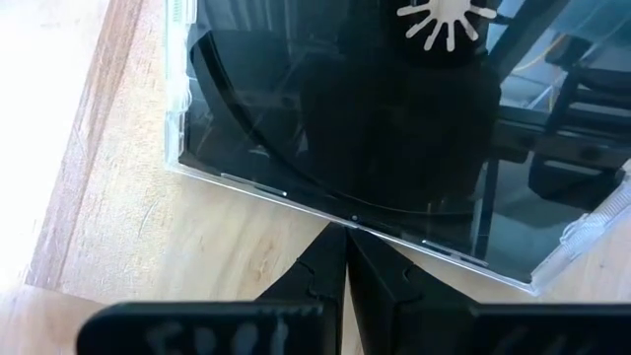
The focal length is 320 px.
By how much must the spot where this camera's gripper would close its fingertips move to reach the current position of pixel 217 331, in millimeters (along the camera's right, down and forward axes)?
(-21, -2, -75)

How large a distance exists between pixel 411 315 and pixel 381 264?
0.020 m

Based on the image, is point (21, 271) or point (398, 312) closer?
point (398, 312)

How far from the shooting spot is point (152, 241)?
0.424 feet

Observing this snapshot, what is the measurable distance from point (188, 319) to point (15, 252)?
0.143m

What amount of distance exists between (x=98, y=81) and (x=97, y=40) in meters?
0.016

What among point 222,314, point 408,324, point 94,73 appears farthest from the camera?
point 94,73

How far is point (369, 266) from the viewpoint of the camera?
0.247 feet

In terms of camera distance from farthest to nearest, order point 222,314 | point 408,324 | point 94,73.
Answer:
1. point 94,73
2. point 408,324
3. point 222,314

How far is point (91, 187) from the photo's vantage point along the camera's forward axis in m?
0.129

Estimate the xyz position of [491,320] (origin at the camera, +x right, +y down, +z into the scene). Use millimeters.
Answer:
(19, 15, 35)

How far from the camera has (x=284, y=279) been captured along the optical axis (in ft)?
0.217

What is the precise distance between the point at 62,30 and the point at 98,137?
0.142ft

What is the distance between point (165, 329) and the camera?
0.035 metres

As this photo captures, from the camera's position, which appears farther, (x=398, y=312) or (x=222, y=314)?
(x=398, y=312)

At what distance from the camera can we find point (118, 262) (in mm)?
129

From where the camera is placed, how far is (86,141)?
5.00 inches

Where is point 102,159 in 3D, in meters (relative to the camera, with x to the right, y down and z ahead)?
(-0.088, -0.009, 0.128)

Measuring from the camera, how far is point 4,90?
0.400ft

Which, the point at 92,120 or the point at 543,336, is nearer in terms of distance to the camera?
the point at 543,336

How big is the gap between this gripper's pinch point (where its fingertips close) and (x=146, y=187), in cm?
8.4

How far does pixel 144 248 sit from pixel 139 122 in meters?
0.051

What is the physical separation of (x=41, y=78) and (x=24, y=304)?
0.090 m

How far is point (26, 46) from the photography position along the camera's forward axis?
123 mm

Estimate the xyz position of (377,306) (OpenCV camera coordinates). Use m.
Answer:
(0.013, 0.028, 0.071)
